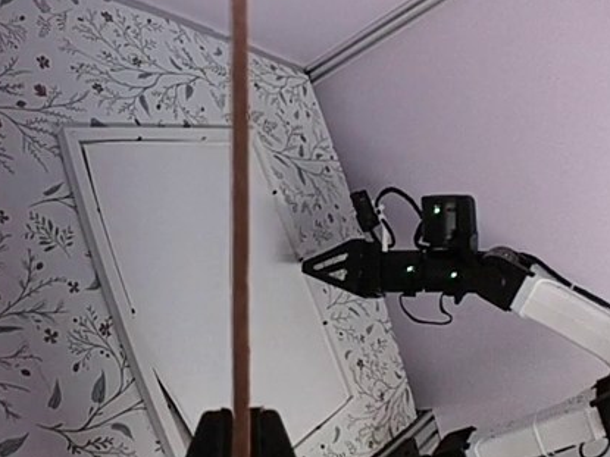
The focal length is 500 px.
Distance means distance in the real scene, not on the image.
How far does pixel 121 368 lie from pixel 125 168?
220 mm

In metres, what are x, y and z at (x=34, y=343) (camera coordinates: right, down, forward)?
(-0.225, 0.103, 0.375)

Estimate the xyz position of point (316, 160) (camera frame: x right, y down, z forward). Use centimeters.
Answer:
(2.1, -12.0, 88.9)

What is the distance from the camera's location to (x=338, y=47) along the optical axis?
986 mm

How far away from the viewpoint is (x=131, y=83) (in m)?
0.576

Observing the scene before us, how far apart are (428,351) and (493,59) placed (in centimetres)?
55.3

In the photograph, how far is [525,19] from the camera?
80.9 centimetres

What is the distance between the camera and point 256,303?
0.626m

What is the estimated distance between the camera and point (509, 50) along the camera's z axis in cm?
83.0

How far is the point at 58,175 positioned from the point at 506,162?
72.4 centimetres

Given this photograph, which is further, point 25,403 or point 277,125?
point 277,125

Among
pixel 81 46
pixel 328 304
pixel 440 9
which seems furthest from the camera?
pixel 440 9

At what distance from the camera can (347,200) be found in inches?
36.61

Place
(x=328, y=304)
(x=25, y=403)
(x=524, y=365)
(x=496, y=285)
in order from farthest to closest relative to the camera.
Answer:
(x=524, y=365) > (x=328, y=304) > (x=496, y=285) > (x=25, y=403)

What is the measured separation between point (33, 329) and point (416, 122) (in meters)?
0.770

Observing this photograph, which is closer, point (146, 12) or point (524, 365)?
point (146, 12)

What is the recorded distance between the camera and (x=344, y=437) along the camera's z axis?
0.676 m

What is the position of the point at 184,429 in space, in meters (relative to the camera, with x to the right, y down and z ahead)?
(-0.116, 0.206, 0.470)

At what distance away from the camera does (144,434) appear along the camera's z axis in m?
0.432

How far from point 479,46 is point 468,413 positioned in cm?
68.0

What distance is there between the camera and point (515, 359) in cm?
83.1

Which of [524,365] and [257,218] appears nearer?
[257,218]

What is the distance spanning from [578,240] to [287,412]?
55.7 cm
